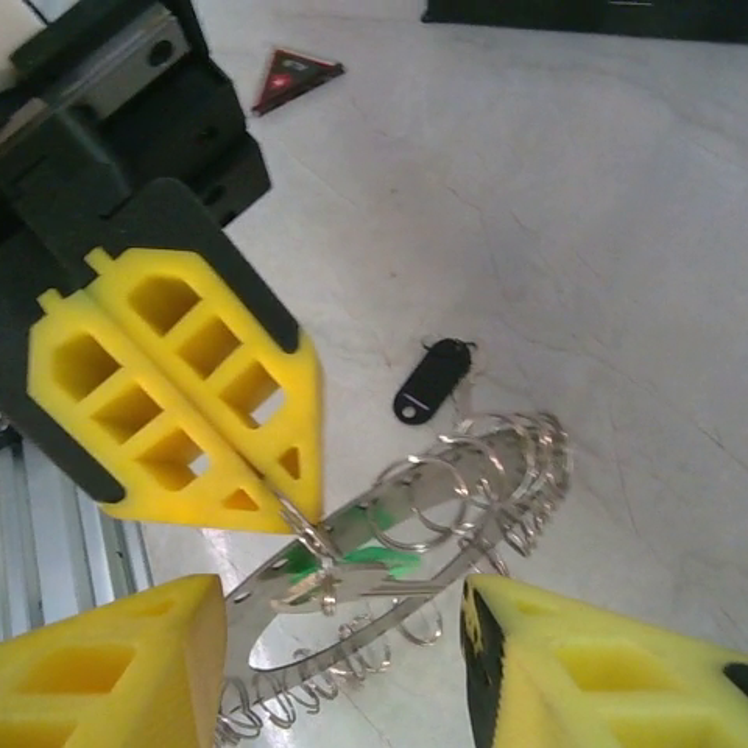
(1) In OpenGL-style texture coordinates with v = 0 at the bottom of the image, which has the greater v, the green key at pixel 363,557 or the black key at pixel 433,382?
Solution: the black key
(2) If this photo were converted to a disparity image with closer points shown lighter, which would be darker, the black key at pixel 433,382 or the green key at pixel 363,557?
Solution: the black key
(3) Sorting by position in the frame with the highest in the image listed first, which of the black key at pixel 433,382 or the green key at pixel 363,557 comes first?
Solution: the black key
